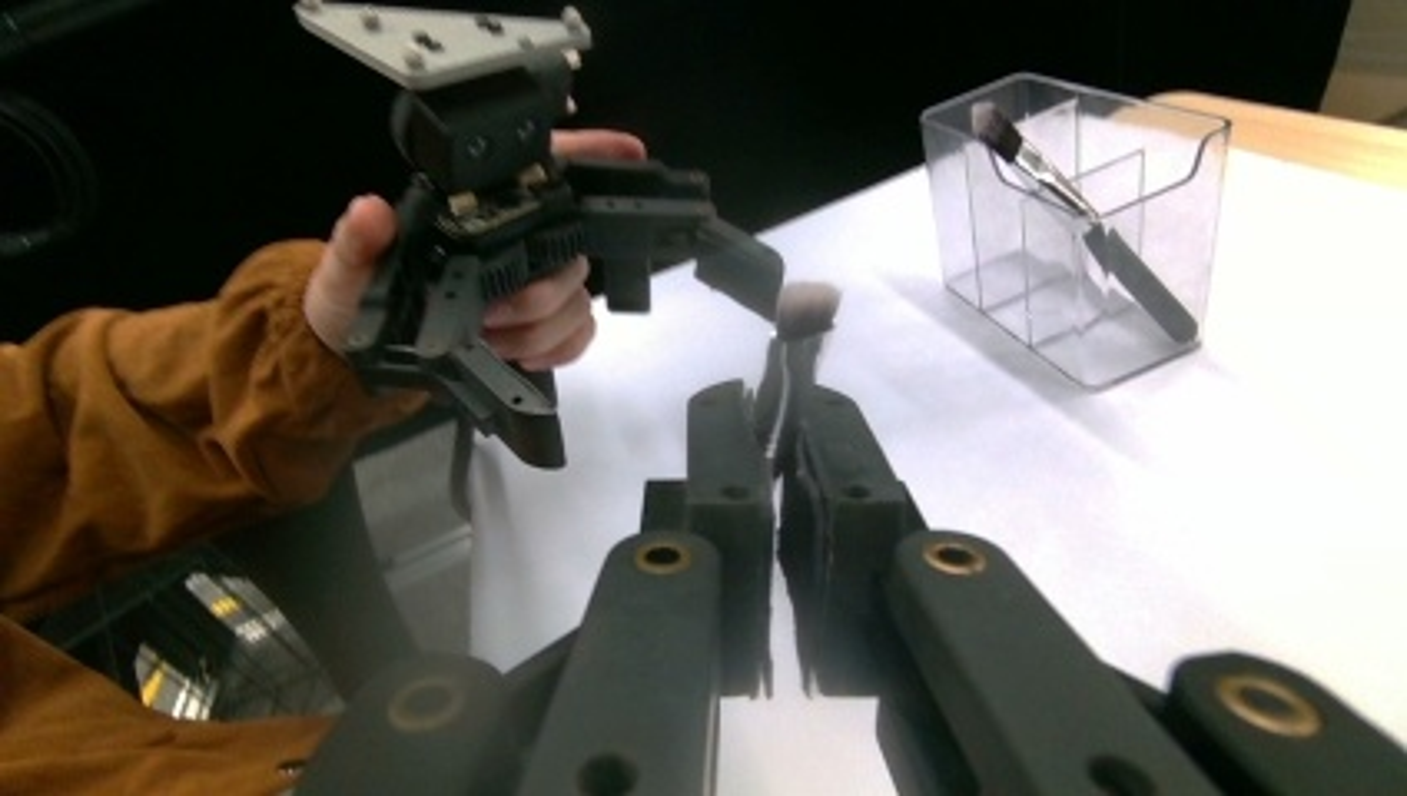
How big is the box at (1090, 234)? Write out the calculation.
True span ≈ 13.0 cm
Opposite edges: (934, 212), (1213, 252)
Apparent span = √((1213 - 934)² + (252 - 212)²) = 282 px
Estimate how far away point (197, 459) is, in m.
0.348
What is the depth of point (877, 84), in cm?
94.5
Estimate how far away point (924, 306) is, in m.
0.405
